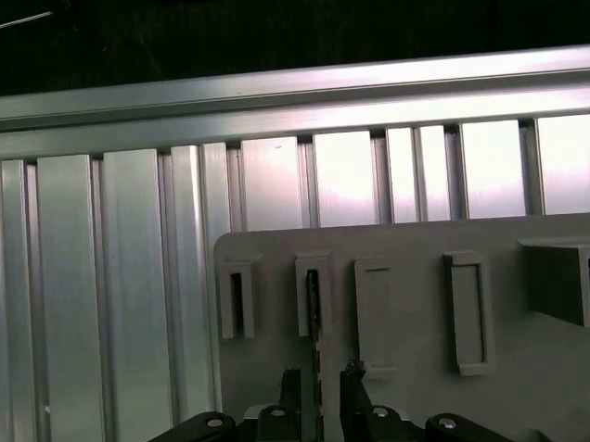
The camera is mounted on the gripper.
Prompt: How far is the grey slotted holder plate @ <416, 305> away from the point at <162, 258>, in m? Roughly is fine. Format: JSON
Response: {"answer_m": 0.14}

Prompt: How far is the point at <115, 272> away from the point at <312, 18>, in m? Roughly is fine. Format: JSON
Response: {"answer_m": 1.01}

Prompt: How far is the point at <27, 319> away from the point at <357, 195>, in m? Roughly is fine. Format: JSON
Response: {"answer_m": 0.20}

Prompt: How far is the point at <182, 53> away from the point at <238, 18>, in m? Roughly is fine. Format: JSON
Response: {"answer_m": 0.19}

